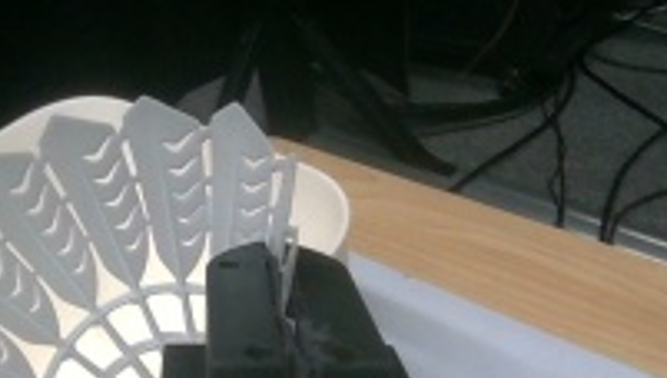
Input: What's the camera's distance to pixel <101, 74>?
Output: 1.37 metres
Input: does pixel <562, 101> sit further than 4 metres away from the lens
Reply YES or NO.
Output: NO
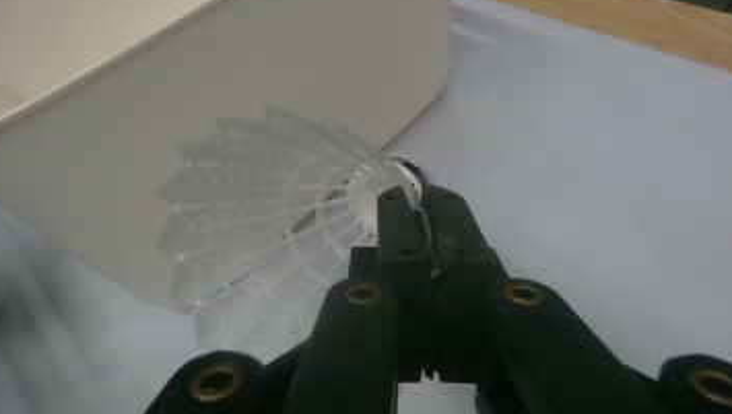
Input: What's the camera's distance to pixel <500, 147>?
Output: 0.28 metres
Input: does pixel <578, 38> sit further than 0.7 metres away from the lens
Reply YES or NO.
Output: NO
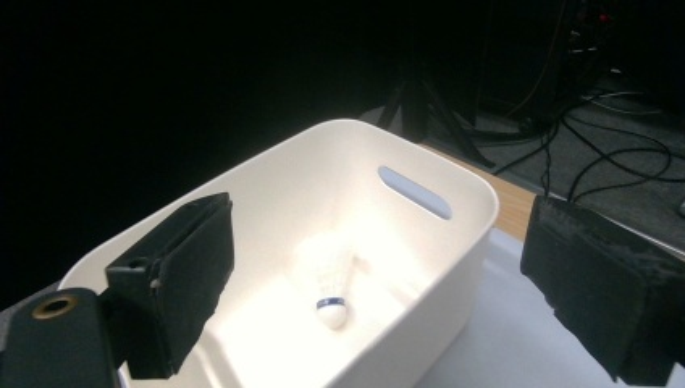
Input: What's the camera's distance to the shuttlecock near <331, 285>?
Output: 0.36 metres
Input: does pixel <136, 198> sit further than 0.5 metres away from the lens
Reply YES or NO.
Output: YES
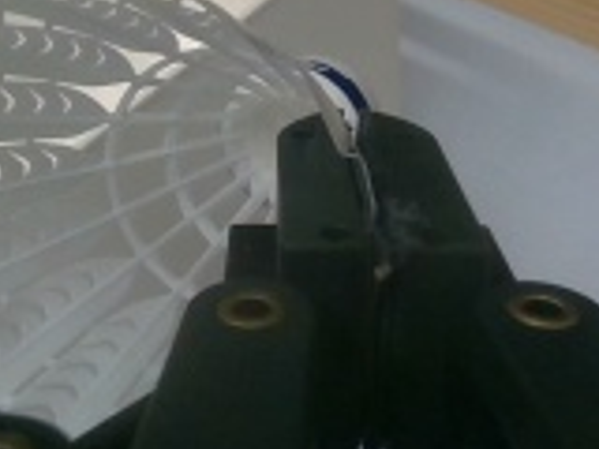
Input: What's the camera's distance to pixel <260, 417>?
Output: 0.06 metres
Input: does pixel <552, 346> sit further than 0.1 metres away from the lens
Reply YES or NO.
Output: NO
